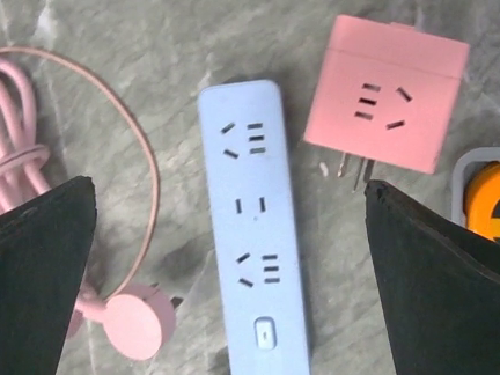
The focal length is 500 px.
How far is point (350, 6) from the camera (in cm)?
27.5
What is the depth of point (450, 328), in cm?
8.5
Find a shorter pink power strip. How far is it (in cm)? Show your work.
Position in the image: (392, 66)
Endpoints: (317, 89), (447, 124)
Span in the image = √((447 − 317)² + (124 − 89)²) = 135 px
Physical span ≈ 5.8 cm
Distance = focal length × physical span / span in the image = 500 × 5.8 / 135 = 21.5 cm
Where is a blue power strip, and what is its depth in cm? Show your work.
Position in the image: (240, 107)
Endpoints: (216, 246), (295, 237)
Span in the image = √((295 − 216)² + (246 − 237)²) = 80 px
Physical span ≈ 4.3 cm
Distance = focal length × physical span / span in the image = 500 × 4.3 / 80 = 26.9 cm
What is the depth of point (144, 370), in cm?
31.4
